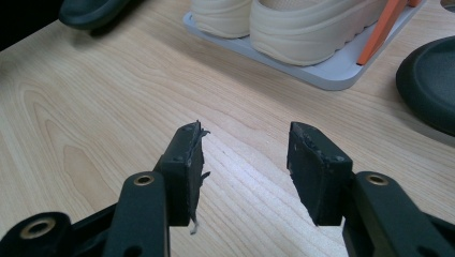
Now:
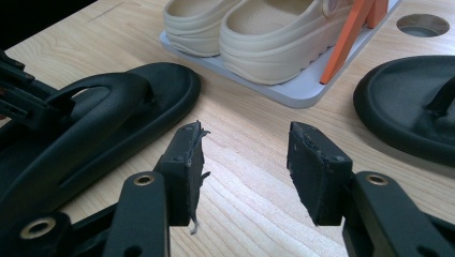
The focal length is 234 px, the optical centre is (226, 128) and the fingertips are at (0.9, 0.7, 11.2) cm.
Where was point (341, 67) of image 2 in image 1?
[380, 48]
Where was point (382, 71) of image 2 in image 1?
[429, 49]
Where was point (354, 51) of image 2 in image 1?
[394, 32]
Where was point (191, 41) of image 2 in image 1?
[218, 21]
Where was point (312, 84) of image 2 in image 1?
[348, 65]
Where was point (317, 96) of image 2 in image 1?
[353, 78]
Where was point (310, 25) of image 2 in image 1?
[348, 1]
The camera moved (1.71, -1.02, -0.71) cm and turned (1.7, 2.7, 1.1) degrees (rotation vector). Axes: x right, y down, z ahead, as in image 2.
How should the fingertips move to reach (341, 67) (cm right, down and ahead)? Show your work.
Match in image 1: (380, 48)
Lens distortion: small
Corrected for the turn = (380, 48) rotated by (-1.7, -2.7, -1.1) degrees = (362, 55)
Disparity in x = 362 - 341 = 21 px
Pixels from centre = 362 - 226 = 136 px
Depth = (focal length * move right - pixels from centre * move ahead) / disparity = (234 * 1.71 - 136 * (-0.71)) / 21 = (400.14 - (-96.56)) / 21 = 496.7 / 21 = 23.7 cm
Right of the camera = (x - centre x) * depth / focal length = (341 - 226) * 23.7 / 234 = 11.6 cm
Down from the camera = (y - centre y) * depth / focal length = (67 - 128) * 23.7 / 234 = -6.2 cm
Offset = (right, down, depth) - fingertips = (11.6, -6.2, 23.7) - (0.9, 0.7, 11.2) = (10.7, -6.9, 12.5) cm
Is that point where the fingertips would close? no
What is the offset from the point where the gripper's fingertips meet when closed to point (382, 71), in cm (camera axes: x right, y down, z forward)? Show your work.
Match in image 1: (429, 49)
Lens distortion: small
Corrected for the turn = (429, 49) rotated by (-1.7, -2.7, -1.1) degrees = (407, 56)
Disparity in x = 407 - 382 = 25 px
Pixels from centre = 407 - 226 = 181 px
Depth = (focal length * move right - pixels from centre * move ahead) / disparity = (234 * 1.71 - 181 * (-0.71)) / 25 = (400.14 - (-128.51)) / 25 = 528.65 / 25 = 21.1 cm
Right of the camera = (x - centre x) * depth / focal length = (382 - 226) * 21.1 / 234 = 14.1 cm
Down from the camera = (y - centre y) * depth / focal length = (71 - 128) * 21.1 / 234 = -5.1 cm
Offset = (right, down, depth) - fingertips = (14.1, -5.1, 21.1) - (0.9, 0.7, 11.2) = (13.2, -5.8, 9.9) cm
Is that point where the fingertips would close? no
